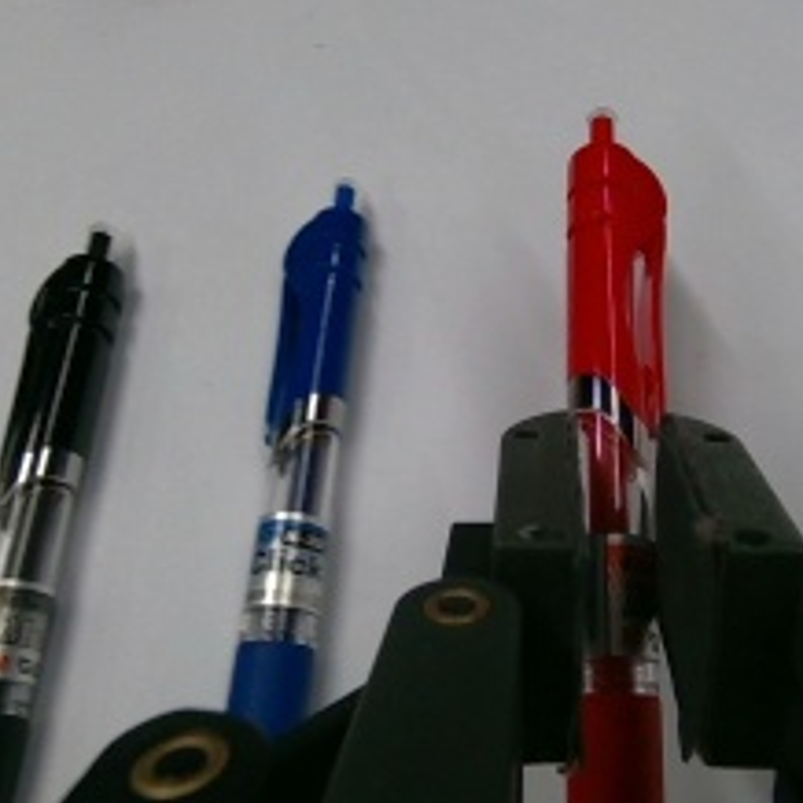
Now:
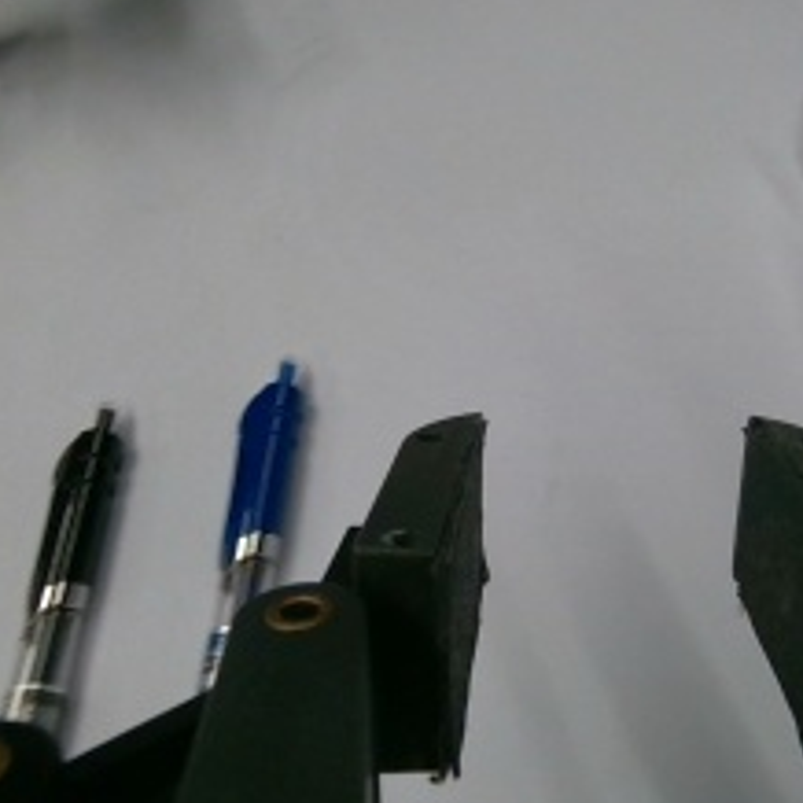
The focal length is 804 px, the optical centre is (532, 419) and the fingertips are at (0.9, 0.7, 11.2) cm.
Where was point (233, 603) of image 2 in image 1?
[290, 483]
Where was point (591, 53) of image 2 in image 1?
out of view
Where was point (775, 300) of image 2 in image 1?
out of view
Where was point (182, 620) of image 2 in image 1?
[213, 505]
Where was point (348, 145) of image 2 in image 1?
out of view
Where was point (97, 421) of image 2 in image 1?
[89, 247]
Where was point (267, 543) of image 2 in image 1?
[329, 409]
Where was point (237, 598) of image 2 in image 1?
[295, 477]
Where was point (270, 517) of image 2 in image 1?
[332, 377]
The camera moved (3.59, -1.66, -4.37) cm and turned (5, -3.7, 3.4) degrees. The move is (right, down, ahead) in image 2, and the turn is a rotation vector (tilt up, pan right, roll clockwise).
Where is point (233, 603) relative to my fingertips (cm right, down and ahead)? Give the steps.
In image 1: (290, 483)
Lens distortion: small
With the camera's turn undone = (290, 483) rotated by (-5, 3.7, -3.4) degrees = (349, 565)
Parallax in x = 349 - 233 = 116 px
Pixels from centre = 349 - 532 = -183 px
Depth = (focal length · move right - pixels from centre · move ahead) / parallax = (804 · 3.59 - (-183) · (-4.37)) / 116 = (2886.36 - 799.71) / 116 = 2086.65 / 116 = 18.0 cm
Right of the camera = (x - centre x) · depth / focal length = (233 - 532) · 18.0 / 804 = -6.7 cm
Down from the camera = (y - centre y) · depth / focal length = (603 - 419) · 18.0 / 804 = 4.1 cm
From the fingertips = (right, down, depth) - fingertips = (-6.7, 4.1, 18.0) - (0.9, 0.7, 11.2) = (-7.6, 3.4, 6.8) cm
Between the fingers? no
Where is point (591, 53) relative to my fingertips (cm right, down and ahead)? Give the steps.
In image 1: out of view, so can't triangulate
Depth by eye ≈ 28.4 cm
Right of the camera = (x - centre x) · depth / focal length = (591 - 532) · 28.4 / 804 = 2.1 cm
Down from the camera = (y - centre y) · depth / focal length = (53 - 419) · 28.4 / 804 = -12.9 cm
From the fingertips = (right, down, depth) - fingertips = (2.1, -12.9, 28.4) - (0.9, 0.7, 11.2) = (1.2, -13.6, 17.2) cm
Between the fingers? no
